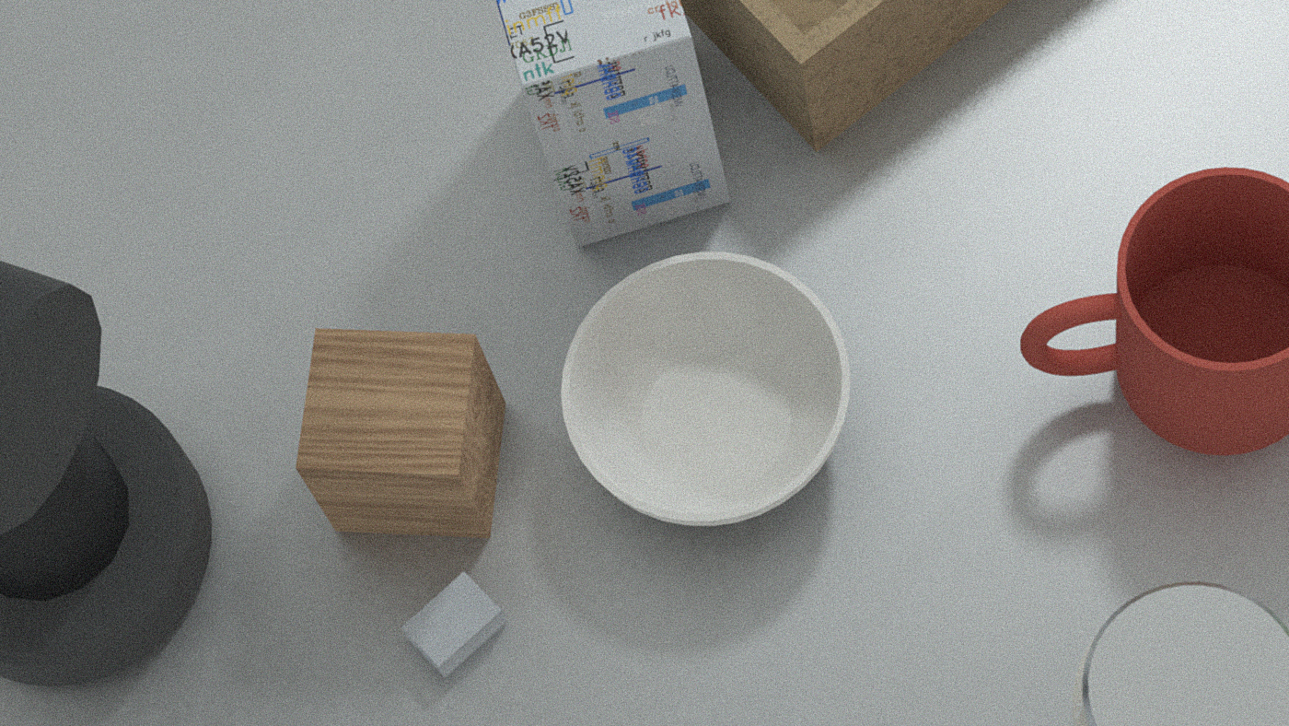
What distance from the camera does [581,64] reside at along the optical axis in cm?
116.3

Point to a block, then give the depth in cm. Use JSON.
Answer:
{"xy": [454, 624], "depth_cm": 122.0}

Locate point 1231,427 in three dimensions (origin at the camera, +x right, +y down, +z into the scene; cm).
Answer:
(21.7, 2.4, 119.6)

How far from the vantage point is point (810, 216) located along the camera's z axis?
1.282 metres

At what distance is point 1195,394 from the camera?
1173mm

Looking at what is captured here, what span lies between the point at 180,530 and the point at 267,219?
15.0cm

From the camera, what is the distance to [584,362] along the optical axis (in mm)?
1235

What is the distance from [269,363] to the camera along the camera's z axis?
128.8 cm

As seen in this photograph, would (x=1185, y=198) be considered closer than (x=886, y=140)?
Yes

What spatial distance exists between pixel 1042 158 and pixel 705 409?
0.552 feet

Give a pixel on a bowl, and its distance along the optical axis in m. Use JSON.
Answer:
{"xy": [706, 388], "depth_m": 1.255}

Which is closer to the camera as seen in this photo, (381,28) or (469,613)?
(469,613)

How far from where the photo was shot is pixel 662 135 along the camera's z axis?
4.015 ft

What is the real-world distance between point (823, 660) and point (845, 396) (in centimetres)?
9.9

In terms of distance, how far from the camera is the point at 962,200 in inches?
50.27

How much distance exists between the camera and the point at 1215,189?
118.6cm

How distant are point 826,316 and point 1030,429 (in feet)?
0.300

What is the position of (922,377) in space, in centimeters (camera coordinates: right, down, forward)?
(10.7, 0.5, 125.0)
